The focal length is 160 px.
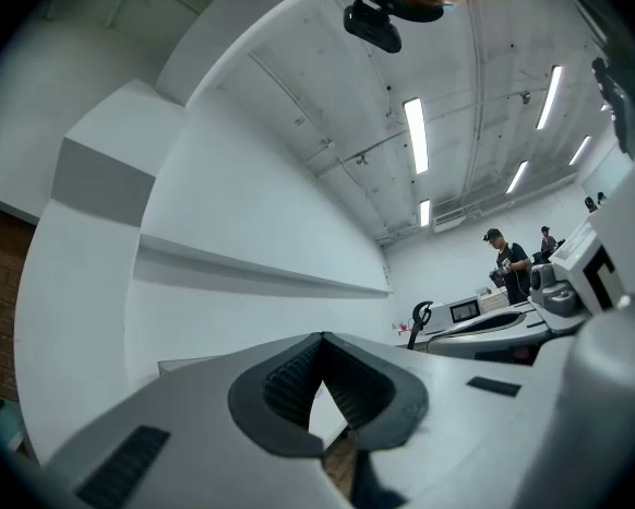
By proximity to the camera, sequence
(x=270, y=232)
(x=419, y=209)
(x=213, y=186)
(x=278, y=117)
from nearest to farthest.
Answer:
(x=213, y=186) → (x=270, y=232) → (x=278, y=117) → (x=419, y=209)

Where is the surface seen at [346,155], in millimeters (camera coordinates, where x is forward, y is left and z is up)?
(2056, -396, 1361)

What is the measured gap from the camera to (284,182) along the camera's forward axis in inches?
57.21

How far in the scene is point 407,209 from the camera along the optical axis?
10.950 ft

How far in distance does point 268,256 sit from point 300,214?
2.116 feet

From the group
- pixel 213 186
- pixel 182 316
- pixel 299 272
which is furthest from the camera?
pixel 299 272

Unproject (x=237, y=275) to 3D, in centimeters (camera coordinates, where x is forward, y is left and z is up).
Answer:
(95.9, 49.6, -13.2)

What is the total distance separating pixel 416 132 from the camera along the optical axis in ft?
4.875

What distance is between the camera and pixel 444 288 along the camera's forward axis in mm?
3568

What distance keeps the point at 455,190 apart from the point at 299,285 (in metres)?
3.935

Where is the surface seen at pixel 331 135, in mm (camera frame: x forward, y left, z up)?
(1770, -166, 1455)

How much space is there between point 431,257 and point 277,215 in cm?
427.1

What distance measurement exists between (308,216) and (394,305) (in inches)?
148.41

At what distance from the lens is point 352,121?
1637 millimetres

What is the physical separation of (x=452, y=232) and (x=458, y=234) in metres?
0.186

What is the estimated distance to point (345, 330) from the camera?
5.919ft

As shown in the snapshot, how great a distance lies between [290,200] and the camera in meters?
1.453

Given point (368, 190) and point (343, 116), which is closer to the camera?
point (343, 116)

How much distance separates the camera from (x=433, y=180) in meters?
2.647

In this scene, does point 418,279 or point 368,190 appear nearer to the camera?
point 368,190

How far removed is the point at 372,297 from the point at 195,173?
308.4 cm

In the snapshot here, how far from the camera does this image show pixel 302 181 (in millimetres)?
1789

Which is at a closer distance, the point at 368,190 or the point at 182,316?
the point at 182,316
